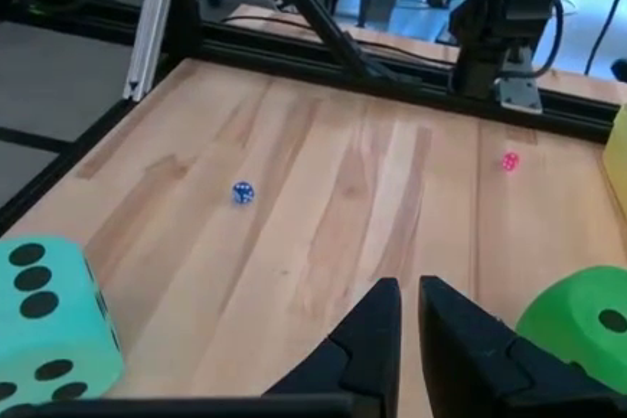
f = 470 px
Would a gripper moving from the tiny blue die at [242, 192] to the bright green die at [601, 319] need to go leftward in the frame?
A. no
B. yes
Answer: A.
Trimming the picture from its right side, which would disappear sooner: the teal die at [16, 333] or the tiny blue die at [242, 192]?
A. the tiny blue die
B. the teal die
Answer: A.
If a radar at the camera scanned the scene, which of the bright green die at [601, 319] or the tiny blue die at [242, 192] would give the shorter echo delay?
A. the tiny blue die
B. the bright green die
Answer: B.
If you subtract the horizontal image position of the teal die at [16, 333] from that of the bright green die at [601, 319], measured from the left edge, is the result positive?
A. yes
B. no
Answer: A.
